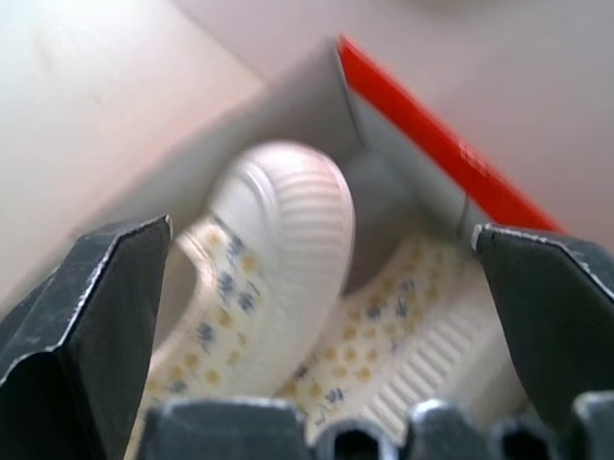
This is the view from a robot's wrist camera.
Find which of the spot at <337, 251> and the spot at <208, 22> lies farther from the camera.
The spot at <208, 22>.
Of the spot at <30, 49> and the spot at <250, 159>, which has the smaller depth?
The spot at <250, 159>.
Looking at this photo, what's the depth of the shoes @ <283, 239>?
18.3 centimetres.
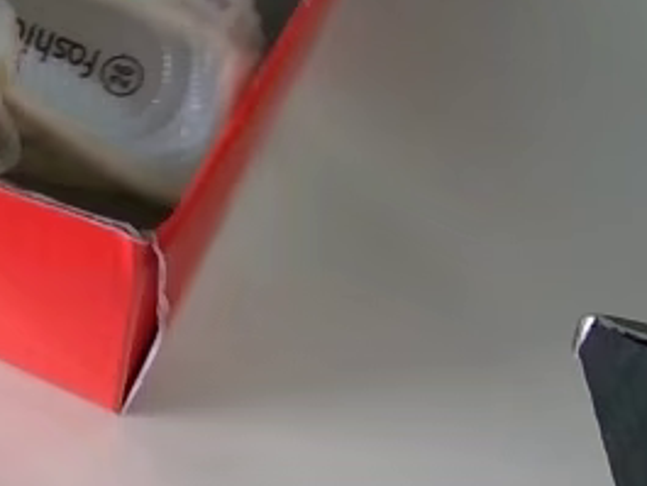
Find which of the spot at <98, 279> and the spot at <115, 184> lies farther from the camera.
The spot at <115, 184>.
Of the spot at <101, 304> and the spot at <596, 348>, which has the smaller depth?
The spot at <596, 348>.
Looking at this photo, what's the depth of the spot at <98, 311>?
15.4 centimetres.
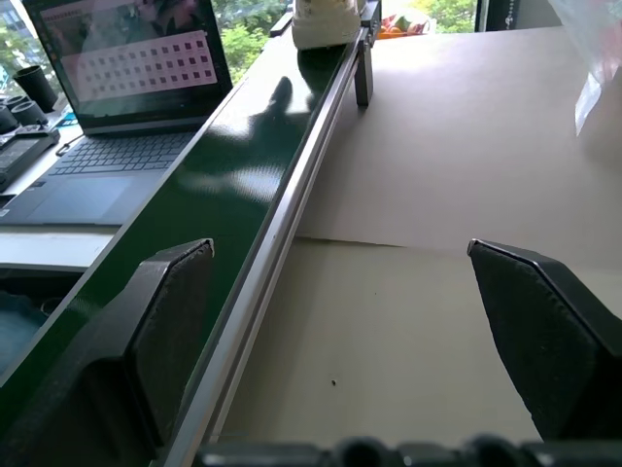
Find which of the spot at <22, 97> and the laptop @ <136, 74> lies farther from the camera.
The spot at <22, 97>.
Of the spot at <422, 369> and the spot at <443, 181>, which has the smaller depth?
The spot at <422, 369>.
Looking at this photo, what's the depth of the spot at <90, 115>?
62.2 centimetres.
